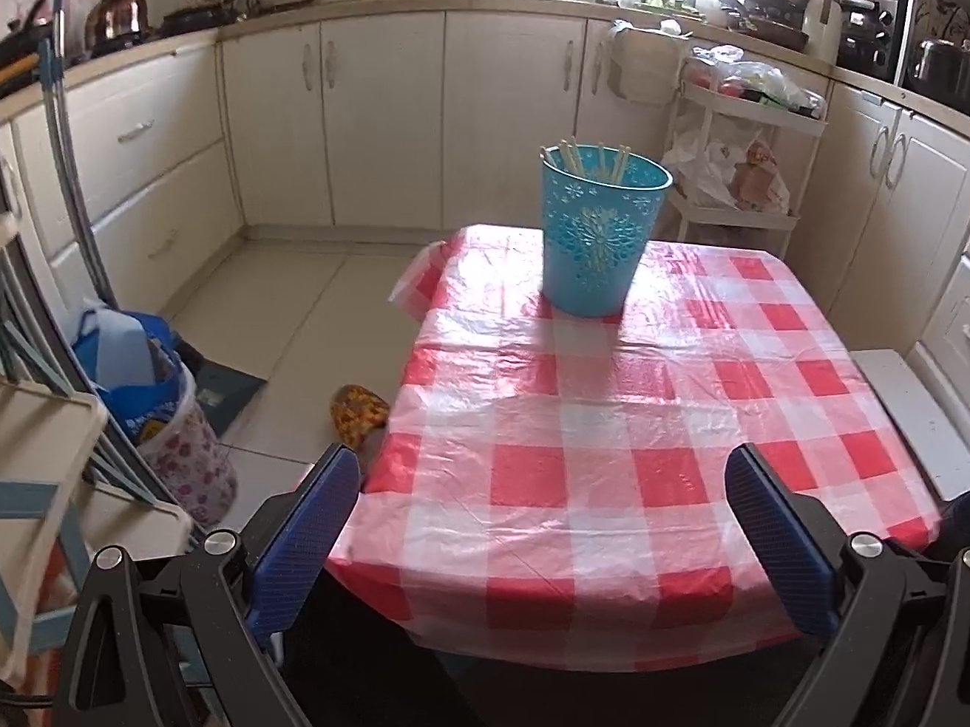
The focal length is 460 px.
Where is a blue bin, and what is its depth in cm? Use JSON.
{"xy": [602, 236], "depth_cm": 43.0}
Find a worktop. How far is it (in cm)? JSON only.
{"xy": [617, 446], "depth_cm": 35.7}
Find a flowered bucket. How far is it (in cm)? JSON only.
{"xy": [181, 454], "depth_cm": 52.0}
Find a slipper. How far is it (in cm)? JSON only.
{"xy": [356, 413], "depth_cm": 79.4}
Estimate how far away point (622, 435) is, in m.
0.367
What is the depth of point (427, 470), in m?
0.316
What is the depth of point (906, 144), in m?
0.749
